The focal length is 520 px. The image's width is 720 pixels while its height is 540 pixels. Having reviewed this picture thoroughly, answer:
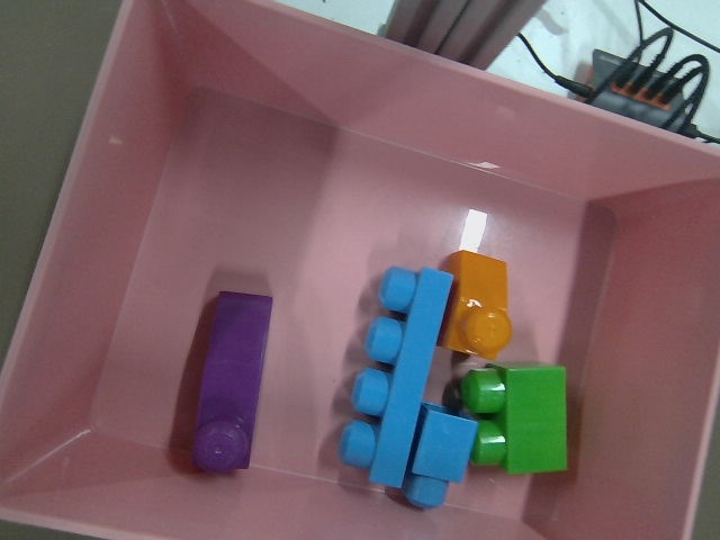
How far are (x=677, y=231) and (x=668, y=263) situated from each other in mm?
20

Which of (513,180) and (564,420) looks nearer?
(564,420)

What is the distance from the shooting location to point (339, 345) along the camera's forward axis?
1.099ft

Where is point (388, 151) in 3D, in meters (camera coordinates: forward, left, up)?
(0.348, -0.019, 0.081)

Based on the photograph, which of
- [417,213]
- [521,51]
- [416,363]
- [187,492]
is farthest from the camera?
[521,51]

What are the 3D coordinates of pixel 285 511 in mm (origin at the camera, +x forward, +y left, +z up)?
(275, 40, -125)

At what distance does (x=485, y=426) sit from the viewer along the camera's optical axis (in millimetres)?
324

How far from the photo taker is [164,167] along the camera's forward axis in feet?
1.07

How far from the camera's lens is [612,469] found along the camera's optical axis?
31.3cm

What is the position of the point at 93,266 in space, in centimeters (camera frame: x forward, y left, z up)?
(26.3, 13.4, 0.4)

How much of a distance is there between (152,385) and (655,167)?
1.047 feet

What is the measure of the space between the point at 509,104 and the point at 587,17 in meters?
0.32

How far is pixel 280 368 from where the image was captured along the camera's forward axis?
328mm

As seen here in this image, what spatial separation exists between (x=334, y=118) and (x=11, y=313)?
22.7 cm

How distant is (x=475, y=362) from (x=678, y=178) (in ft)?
0.54

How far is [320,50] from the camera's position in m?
0.26

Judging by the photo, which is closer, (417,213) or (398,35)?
(398,35)

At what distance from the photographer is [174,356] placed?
319 millimetres

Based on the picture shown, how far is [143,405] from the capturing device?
314mm

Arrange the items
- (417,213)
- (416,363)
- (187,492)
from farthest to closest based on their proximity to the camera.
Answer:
(417,213) > (416,363) > (187,492)

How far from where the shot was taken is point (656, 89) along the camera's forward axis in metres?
0.46

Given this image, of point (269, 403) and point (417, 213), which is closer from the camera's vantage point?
point (269, 403)

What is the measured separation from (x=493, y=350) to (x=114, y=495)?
0.21 metres
